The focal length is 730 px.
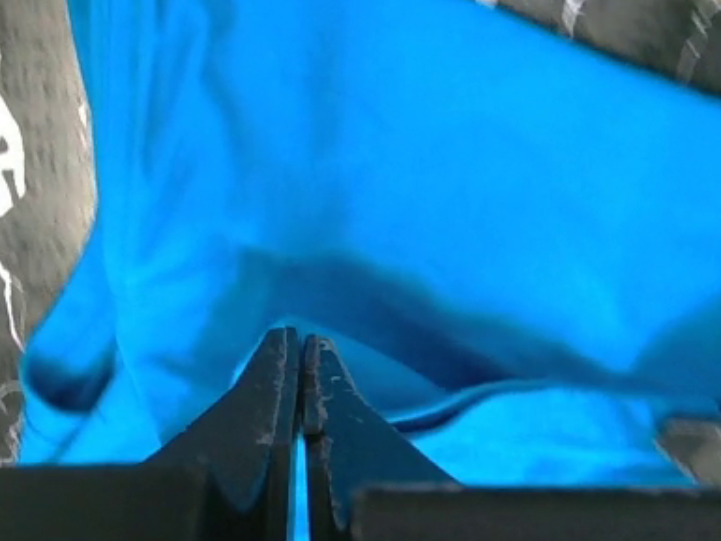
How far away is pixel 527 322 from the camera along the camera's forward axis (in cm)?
21.7

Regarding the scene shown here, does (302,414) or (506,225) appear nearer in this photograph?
(302,414)

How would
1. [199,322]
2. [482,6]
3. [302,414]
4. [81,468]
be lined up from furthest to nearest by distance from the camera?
[199,322] → [482,6] → [302,414] → [81,468]

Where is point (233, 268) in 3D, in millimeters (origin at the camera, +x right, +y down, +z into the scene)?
(-34, -1, 195)

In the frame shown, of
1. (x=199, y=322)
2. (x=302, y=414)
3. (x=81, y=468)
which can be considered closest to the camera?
(x=81, y=468)

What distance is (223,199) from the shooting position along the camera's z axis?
0.607ft

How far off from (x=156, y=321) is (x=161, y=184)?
1.64 inches

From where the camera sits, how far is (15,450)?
254mm

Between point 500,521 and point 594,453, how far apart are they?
8.66 inches

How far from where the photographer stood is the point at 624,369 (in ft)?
0.754

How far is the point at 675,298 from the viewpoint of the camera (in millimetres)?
224

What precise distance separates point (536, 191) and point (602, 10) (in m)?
0.049

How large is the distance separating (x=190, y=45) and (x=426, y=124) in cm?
6.2

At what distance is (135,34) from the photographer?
0.515ft

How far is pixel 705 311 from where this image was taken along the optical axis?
227 millimetres

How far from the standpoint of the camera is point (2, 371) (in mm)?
236

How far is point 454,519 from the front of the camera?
0.107ft

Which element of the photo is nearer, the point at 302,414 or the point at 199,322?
the point at 302,414

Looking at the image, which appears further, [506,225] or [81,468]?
[506,225]

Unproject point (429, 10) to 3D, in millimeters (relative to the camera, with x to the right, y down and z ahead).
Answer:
(16, -63, 176)

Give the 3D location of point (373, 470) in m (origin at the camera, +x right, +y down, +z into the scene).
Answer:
(0.001, 0.022, 0.081)

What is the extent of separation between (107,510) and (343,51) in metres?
0.156

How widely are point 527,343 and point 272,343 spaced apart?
0.347 feet
